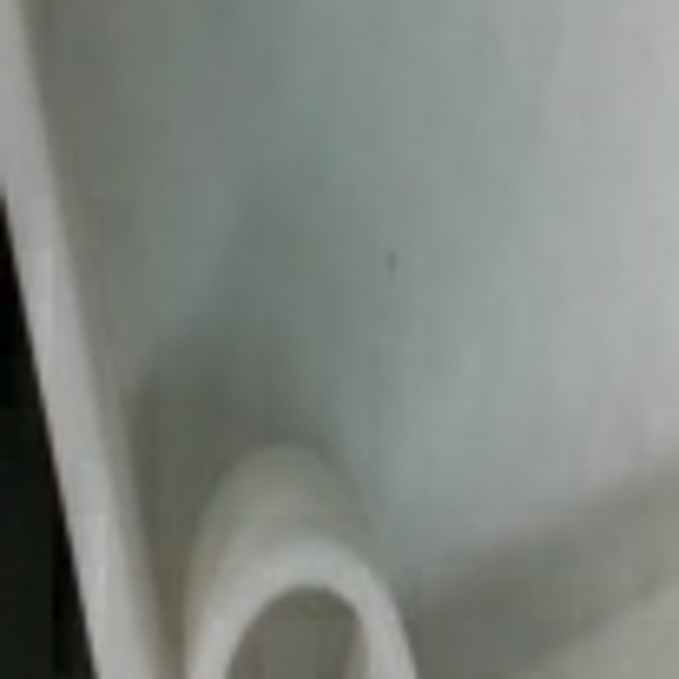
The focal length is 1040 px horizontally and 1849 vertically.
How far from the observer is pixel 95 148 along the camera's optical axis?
0.525ft

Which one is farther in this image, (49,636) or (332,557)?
(49,636)

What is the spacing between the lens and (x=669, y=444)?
0.599ft

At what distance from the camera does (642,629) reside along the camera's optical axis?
184 mm

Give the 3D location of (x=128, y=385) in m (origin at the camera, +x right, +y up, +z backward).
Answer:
(-0.034, -0.004, -0.166)

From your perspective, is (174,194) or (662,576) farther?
(662,576)

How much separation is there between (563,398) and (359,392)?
35 mm

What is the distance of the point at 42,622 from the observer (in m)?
0.169

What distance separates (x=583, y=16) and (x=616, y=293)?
0.090ft

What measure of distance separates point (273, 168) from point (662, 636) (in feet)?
0.266

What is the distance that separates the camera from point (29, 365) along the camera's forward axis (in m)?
0.163

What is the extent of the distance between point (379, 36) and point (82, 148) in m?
0.048

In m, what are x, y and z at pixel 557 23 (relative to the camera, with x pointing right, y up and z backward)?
(0.036, 0.029, -0.169)

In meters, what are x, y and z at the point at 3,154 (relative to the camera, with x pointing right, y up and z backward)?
(-0.043, 0.013, -0.133)

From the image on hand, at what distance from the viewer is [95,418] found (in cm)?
14.0

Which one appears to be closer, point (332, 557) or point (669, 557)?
point (332, 557)

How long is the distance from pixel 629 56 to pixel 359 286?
0.050 meters

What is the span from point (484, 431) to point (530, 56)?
3.6 cm

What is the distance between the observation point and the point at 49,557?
16.7 centimetres

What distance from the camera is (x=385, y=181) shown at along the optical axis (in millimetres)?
168

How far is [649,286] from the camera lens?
17.8 centimetres
